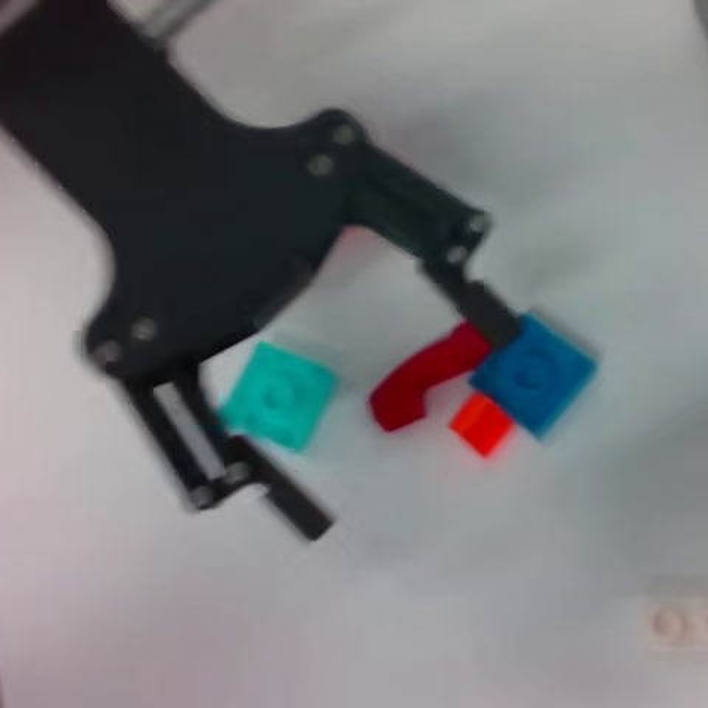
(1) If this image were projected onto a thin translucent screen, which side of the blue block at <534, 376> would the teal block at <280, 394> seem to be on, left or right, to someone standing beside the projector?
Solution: left
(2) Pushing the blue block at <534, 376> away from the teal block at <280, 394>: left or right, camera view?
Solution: right
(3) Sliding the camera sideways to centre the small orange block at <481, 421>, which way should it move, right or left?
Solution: right
